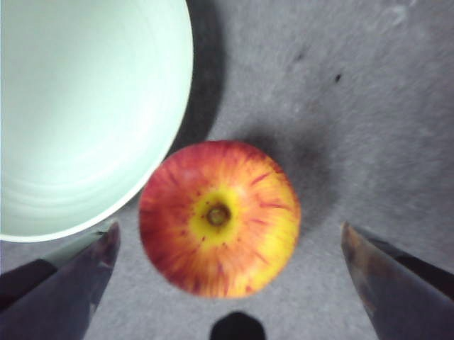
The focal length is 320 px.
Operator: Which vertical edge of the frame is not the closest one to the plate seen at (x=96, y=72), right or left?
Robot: right
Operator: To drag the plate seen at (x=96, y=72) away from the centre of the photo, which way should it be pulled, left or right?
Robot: left
